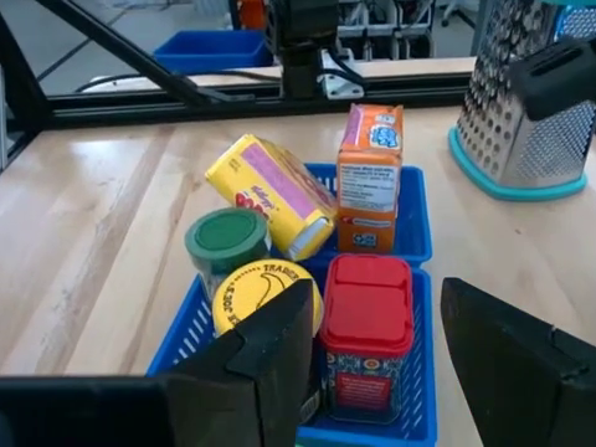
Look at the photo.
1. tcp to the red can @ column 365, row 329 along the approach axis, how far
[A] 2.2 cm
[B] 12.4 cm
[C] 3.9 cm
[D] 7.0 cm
D
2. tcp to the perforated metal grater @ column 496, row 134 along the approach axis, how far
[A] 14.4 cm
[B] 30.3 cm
B
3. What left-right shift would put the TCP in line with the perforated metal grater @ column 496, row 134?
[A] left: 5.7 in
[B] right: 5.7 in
B
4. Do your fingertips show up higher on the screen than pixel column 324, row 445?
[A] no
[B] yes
B
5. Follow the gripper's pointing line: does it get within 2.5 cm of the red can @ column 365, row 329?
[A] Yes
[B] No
B
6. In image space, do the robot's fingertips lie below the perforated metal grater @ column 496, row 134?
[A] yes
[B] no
A
